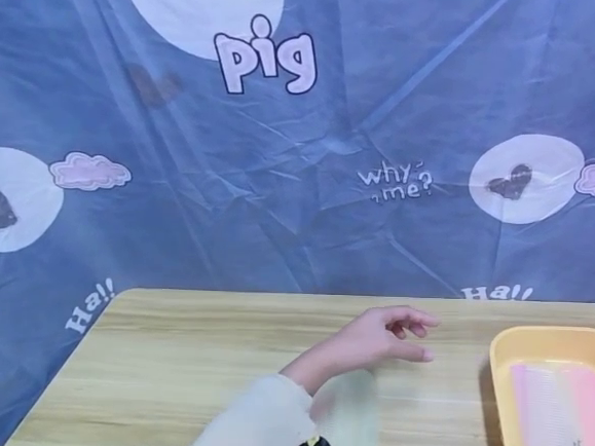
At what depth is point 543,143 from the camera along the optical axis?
486 millimetres

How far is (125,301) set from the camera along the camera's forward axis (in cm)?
75.6

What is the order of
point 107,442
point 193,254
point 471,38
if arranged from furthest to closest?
point 193,254 → point 107,442 → point 471,38

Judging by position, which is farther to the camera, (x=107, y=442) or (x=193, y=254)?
(x=193, y=254)

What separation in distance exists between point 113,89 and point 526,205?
473 millimetres

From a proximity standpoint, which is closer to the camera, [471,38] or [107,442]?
[471,38]

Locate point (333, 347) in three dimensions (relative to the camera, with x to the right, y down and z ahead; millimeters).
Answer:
(35, 137, 462)

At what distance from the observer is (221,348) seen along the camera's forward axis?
66.2cm

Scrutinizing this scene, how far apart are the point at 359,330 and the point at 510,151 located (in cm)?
26.8

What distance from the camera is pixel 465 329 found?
0.60m

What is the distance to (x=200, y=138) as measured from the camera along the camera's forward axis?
22.24 inches

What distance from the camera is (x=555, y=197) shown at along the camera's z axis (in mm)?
527

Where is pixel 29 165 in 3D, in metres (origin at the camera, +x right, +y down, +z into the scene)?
(-0.300, -0.070, 0.600)

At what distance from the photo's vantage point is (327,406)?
1.747 ft

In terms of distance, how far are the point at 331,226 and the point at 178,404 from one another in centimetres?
30.9

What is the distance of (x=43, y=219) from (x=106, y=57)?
0.790ft

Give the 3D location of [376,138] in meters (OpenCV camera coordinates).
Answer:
(0.087, -0.103, 0.528)

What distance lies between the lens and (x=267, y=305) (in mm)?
727

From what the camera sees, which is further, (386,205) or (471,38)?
(386,205)

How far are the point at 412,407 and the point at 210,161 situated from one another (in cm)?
39.7

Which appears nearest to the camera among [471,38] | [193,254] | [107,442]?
[471,38]

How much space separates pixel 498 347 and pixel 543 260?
0.16m

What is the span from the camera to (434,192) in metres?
0.56
